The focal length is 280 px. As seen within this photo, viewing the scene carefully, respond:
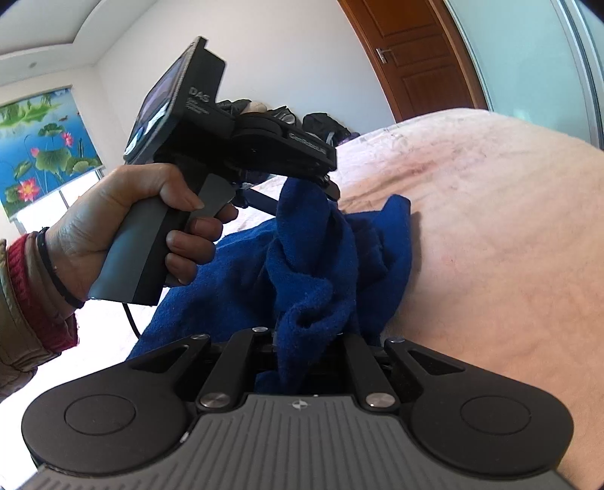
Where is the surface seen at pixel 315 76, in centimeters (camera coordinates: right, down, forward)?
(12.1, -142.9, 197.7)

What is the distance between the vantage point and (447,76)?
5.637 feet

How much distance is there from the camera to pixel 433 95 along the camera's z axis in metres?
1.835

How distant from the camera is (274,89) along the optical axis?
82.03 inches

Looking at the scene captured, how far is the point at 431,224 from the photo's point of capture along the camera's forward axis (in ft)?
0.703

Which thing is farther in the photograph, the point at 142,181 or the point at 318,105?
the point at 318,105

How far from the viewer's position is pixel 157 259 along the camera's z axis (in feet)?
0.551

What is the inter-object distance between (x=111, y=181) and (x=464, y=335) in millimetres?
224

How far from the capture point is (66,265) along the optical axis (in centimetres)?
14.4

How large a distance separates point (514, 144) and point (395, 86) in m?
2.059

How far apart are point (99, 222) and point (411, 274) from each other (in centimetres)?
21.0

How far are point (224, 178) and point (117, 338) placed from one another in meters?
0.279

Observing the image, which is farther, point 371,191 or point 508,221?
point 371,191

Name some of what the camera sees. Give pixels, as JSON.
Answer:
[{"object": "lotus-print blind", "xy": [42, 143]}]

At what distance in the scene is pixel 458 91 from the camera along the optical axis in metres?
1.759

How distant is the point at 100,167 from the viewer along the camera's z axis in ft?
7.369

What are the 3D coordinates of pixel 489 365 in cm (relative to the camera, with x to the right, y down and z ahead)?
(8.6, 5.2, 9.8)

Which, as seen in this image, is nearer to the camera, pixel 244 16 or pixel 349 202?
pixel 349 202
